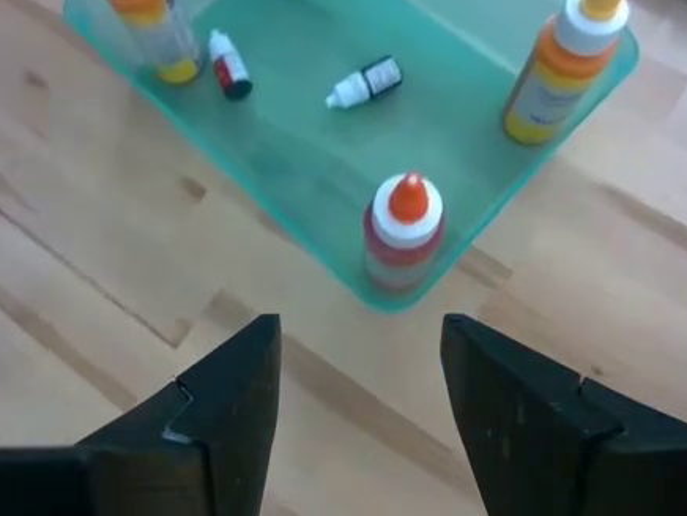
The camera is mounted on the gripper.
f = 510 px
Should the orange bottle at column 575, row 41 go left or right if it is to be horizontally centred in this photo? left
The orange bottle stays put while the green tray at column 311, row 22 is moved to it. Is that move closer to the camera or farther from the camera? closer
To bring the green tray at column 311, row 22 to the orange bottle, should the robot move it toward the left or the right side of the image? right
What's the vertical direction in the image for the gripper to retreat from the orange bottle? down
